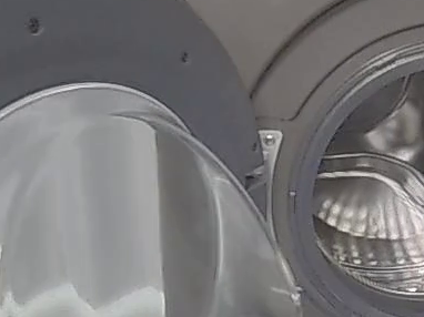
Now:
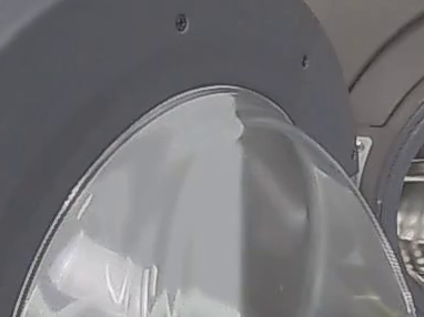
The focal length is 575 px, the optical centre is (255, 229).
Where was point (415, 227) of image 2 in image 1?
[352, 221]
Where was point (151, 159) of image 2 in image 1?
[6, 149]
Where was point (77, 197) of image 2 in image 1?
out of view
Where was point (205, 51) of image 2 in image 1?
[64, 51]
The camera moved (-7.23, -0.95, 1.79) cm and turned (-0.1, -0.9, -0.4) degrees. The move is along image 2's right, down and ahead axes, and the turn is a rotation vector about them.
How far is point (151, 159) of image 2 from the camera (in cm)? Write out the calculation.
In image 1: (6, 149)
Lens distortion: too large to triangulate
Estimated depth ≈ 25.5 cm
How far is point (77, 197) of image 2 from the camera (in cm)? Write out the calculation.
In image 1: out of view, so can't triangulate
Estimated depth ≈ 23.2 cm
